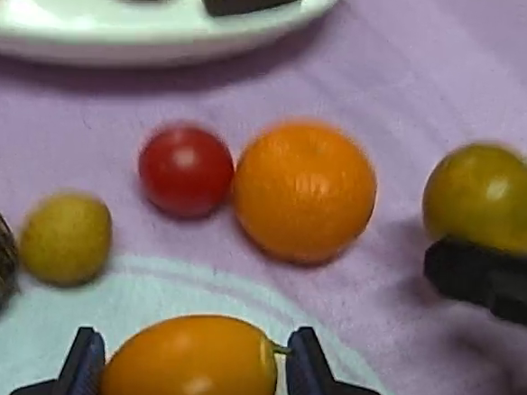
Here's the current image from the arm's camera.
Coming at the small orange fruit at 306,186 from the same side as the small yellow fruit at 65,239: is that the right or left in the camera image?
Left
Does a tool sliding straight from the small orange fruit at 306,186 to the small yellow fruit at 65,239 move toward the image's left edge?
Yes
